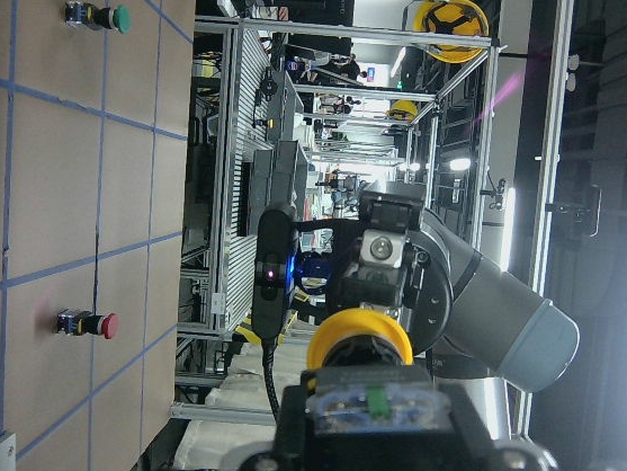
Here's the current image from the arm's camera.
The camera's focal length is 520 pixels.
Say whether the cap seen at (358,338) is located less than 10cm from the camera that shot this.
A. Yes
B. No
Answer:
B
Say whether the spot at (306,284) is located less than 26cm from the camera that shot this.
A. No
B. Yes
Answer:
A
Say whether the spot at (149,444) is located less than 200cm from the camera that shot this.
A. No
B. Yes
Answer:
B
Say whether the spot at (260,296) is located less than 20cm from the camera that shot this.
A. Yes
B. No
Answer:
B
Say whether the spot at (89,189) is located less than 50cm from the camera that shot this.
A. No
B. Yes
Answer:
A
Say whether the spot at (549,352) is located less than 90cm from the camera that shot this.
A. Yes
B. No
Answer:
A
